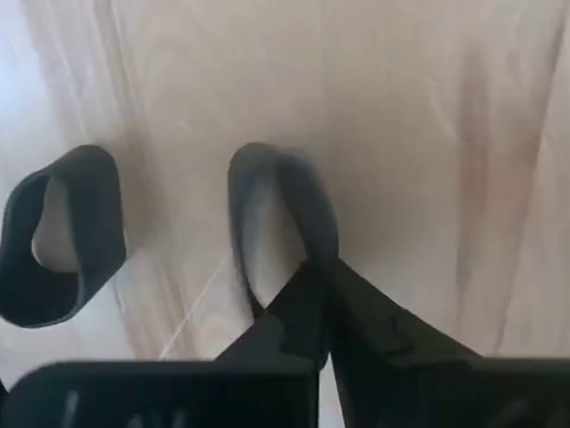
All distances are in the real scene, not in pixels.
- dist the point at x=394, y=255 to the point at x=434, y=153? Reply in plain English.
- From the point at x=394, y=255 to the point at x=434, y=153 it is 2.8 cm.
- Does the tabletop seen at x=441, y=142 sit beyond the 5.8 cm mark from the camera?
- Yes
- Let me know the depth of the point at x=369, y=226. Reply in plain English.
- The estimated depth of the point at x=369, y=226 from the camera is 9.7 cm.
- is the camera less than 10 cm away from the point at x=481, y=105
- Yes
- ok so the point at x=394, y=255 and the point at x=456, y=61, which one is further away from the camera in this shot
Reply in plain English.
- For the point at x=394, y=255 versus the point at x=456, y=61, the deeper object is the point at x=394, y=255.
